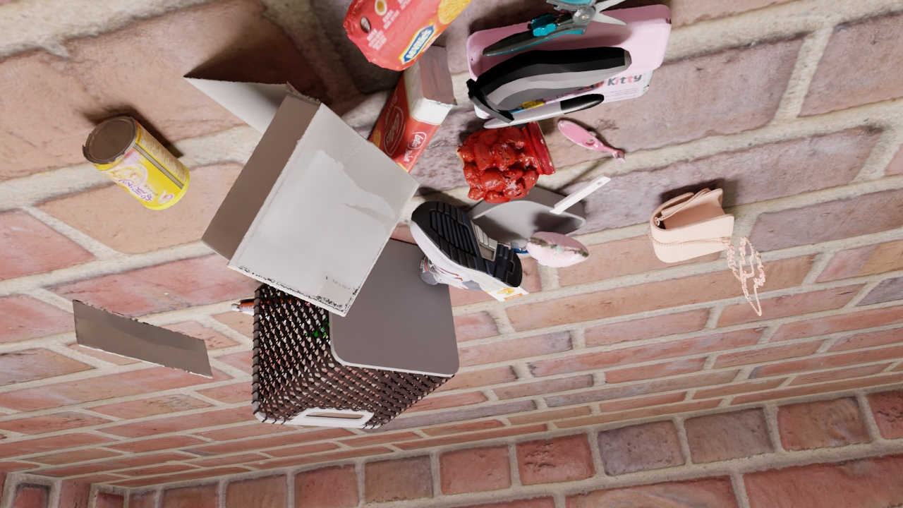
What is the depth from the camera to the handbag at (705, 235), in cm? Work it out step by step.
Edges: (686, 193), (759, 315)
Actual size parallel to the image plane ≈ 21.6 cm
Size in pixels = √((759 − 686)² + (315 − 193)²) = 142 px
Focal length ≈ 650 px
Distance = focal length × actual size / size in pixels = 650 × 21.6 / 142 = 98.9 cm
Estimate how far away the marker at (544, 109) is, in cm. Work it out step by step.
Edges: (483, 125), (604, 98)
Actual size parallel to the image plane ≈ 13.9 cm
Size in pixels = √((604 − 483)² + (125 − 98)²) = 124 px
Distance = focal length × actual size / size in pixels = 650 × 13.9 / 124 = 72.9 cm
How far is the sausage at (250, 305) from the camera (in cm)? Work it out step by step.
Edges: (231, 305), (309, 305)
Actual size parallel to the image plane ≈ 14.3 cm
Size in pixels = 309 − 231 = 78 px
Distance = focal length × actual size / size in pixels = 650 × 14.3 / 78 = 119.2 cm
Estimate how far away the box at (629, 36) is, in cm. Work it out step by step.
Edges: (468, 70), (668, 41)
Actual size parallel to the image plane ≈ 21.4 cm
Size in pixels = √((668 − 468)² + (70 − 41)²) = 202 px
Distance = focal length × actual size / size in pixels = 650 × 21.4 / 202 = 68.9 cm
